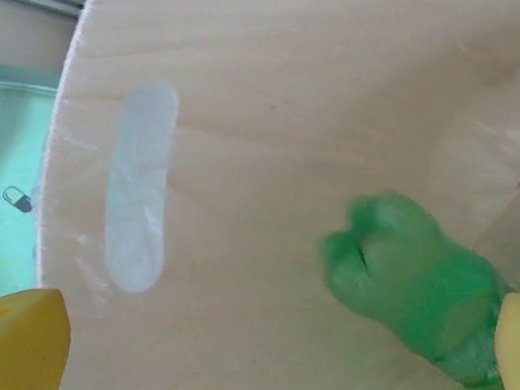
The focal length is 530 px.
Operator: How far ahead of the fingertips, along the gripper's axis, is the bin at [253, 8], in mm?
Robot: Around 154mm
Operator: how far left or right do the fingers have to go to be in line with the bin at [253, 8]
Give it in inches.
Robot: Left 0.5in
